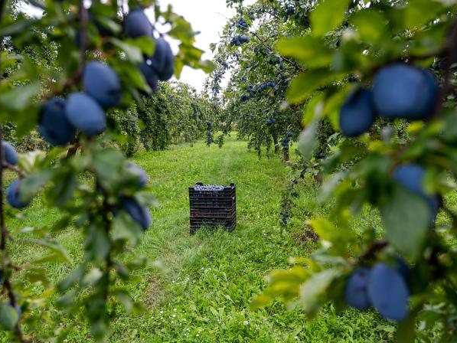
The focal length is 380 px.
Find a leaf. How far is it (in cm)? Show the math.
Position in the image: (406, 222)
Edges: (401, 186), (412, 259)
Apparent span = √((412 - 401)² + (259 - 186)²) = 74 px
Real span ≈ 5.4 cm
Depth = focal length × real span / apparent span = 380 × 5.4 / 74 = 27.7 cm
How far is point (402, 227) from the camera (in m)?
0.279
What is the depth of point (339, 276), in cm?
40.6
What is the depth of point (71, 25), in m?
0.358
